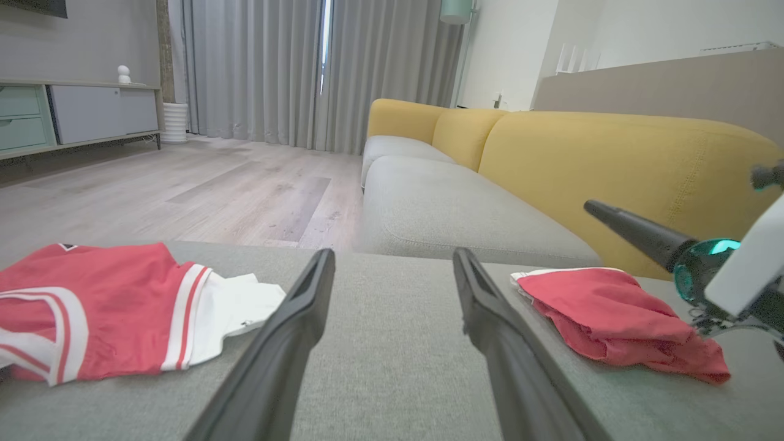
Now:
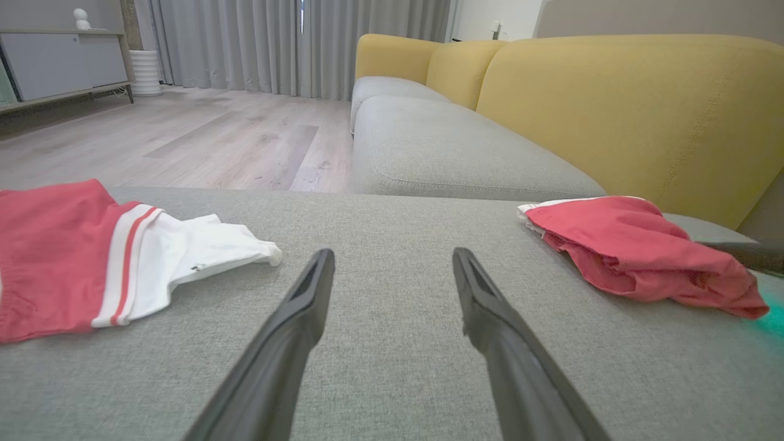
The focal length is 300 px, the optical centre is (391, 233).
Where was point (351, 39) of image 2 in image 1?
[365, 101]
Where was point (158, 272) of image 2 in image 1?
[211, 325]
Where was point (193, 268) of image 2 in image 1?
[243, 324]
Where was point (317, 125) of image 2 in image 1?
[329, 177]
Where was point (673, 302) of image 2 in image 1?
[645, 367]
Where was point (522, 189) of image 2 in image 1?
[519, 252]
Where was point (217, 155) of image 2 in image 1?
[235, 203]
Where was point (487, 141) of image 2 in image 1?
[487, 204]
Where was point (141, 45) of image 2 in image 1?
[173, 99]
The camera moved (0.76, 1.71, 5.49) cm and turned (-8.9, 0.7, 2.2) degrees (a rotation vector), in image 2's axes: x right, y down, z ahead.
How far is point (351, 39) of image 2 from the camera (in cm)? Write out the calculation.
Same point in image 1: (365, 101)
Lens distortion: small
With the camera's turn undone = (365, 101) rotated by (8.9, -0.7, -2.2) degrees = (352, 42)
Disparity in y = 42 - 39 = 3 px, too small to triangulate
Estimated depth ≈ 311.1 cm
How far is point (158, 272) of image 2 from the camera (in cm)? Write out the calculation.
Same point in image 1: (211, 325)
Lens distortion: small
With the camera's turn undone = (211, 325) rotated by (8.9, -0.7, -2.2) degrees = (215, 283)
Disparity in x = 215 - 158 = 57 px
Pixels from centre = 215 - 391 = -176 px
Depth = (focal length · move right - pixels from centre · move ahead) / disparity = (300 · 0.76 - (-176) · 5.49) / 57 = (228 - (-966.24)) / 57 = 1194.24 / 57 = 21.0 cm
